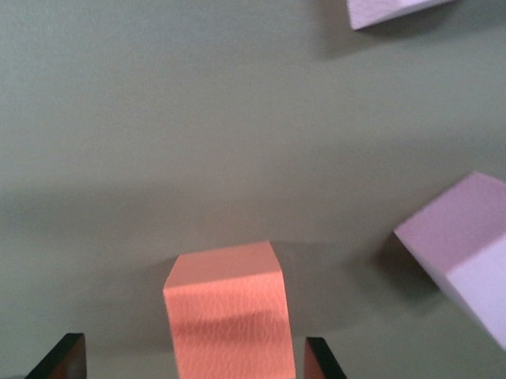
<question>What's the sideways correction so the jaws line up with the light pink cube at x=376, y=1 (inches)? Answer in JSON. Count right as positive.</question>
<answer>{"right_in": 3.2}</answer>
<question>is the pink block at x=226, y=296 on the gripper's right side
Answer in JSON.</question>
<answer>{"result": true}</answer>
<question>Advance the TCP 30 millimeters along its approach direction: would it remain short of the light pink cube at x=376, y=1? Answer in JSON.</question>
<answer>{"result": false}</answer>
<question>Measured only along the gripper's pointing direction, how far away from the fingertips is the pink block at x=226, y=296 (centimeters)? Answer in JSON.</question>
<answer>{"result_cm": 1.4}</answer>
